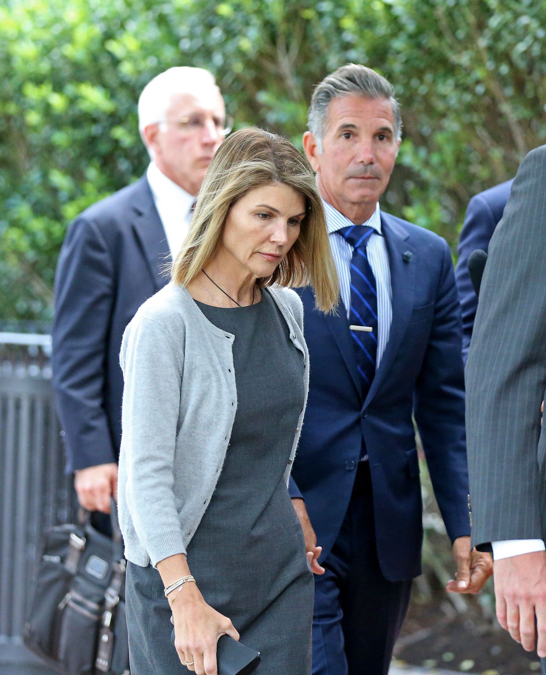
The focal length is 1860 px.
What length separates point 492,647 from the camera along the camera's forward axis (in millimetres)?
9828

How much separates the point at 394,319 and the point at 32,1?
7.03 m

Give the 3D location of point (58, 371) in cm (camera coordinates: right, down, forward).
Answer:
(-81, 13, 705)

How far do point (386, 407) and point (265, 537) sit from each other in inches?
59.2

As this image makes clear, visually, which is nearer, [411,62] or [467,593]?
[467,593]

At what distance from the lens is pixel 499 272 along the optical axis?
402 cm

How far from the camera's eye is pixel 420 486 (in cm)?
614

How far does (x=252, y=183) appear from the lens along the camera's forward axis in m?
4.50

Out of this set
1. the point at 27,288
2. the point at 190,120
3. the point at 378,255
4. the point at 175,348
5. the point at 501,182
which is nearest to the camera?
the point at 175,348

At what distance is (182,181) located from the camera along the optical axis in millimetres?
7633

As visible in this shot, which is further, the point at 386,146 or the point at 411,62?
the point at 411,62

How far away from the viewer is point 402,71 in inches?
350

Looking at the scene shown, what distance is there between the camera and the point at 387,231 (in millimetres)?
6223

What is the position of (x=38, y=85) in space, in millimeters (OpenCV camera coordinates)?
(-1480, -1592, 11766)

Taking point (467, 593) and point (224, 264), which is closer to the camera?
point (224, 264)

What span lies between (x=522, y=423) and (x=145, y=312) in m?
0.96

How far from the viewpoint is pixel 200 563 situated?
14.2 feet

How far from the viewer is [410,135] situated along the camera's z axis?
392 inches

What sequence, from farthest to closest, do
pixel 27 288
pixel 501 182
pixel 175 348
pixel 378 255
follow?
pixel 27 288 > pixel 501 182 > pixel 378 255 > pixel 175 348

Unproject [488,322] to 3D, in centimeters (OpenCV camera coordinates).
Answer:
(46, -3, 402)

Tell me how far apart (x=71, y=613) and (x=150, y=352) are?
2773 mm

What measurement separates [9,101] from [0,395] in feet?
11.8

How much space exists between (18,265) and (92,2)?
1.82 meters
